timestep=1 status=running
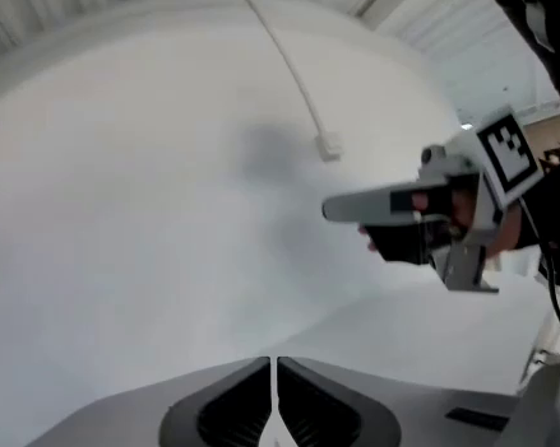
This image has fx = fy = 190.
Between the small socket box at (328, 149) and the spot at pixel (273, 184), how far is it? Around 9.2 in.
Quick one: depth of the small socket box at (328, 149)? Around 25.8 in.
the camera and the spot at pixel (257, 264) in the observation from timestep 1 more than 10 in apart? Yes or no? Yes.
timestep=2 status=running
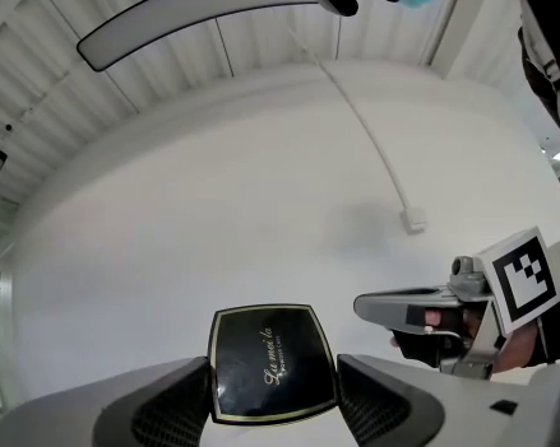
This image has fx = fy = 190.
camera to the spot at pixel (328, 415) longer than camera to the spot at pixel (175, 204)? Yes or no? No.
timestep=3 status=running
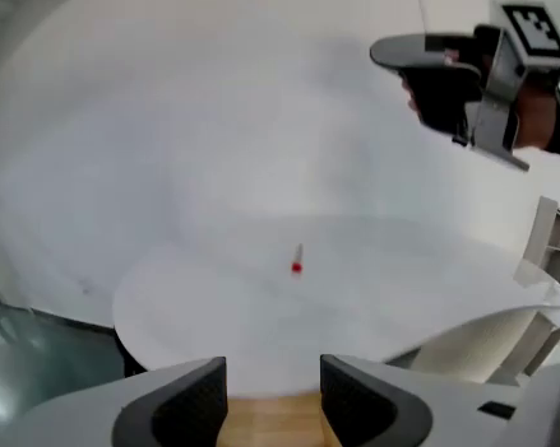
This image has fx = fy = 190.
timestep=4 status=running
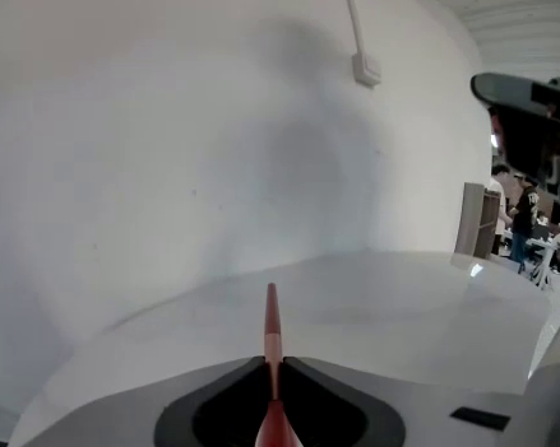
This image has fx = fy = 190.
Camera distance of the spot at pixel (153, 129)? Around 14.0 in.
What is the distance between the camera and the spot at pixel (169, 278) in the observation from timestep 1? Around 17.6 in.
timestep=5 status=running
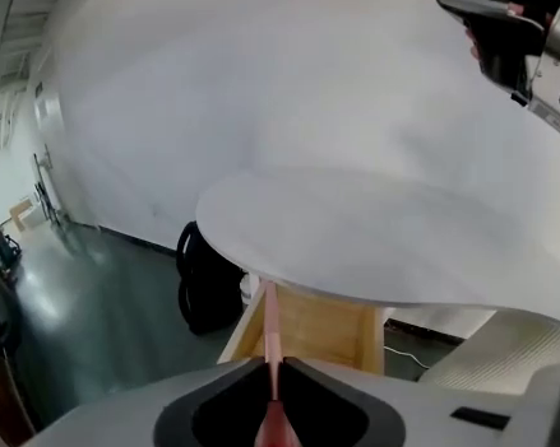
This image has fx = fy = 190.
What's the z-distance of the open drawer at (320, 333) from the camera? Around 13.9 in.
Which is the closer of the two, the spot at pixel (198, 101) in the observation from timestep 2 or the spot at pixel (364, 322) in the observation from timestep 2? The spot at pixel (364, 322) in the observation from timestep 2.
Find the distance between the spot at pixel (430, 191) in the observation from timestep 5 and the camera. Around 21.0 in.
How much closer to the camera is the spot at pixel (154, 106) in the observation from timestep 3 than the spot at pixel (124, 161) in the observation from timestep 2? 14.6 in.
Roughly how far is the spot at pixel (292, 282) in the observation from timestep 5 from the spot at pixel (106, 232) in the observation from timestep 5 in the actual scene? Around 93.4 in.
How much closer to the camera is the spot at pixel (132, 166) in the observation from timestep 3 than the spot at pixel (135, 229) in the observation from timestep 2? 4.8 in.
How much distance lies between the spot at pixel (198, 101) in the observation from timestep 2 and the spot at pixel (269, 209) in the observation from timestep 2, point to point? Around 35.8 in.
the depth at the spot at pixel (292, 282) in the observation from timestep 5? Around 6.8 in.
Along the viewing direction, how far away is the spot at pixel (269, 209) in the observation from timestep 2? Around 29.9 in.
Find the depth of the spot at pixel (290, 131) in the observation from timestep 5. Around 28.0 in.
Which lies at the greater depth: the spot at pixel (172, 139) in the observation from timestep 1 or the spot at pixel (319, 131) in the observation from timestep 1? The spot at pixel (319, 131) in the observation from timestep 1.
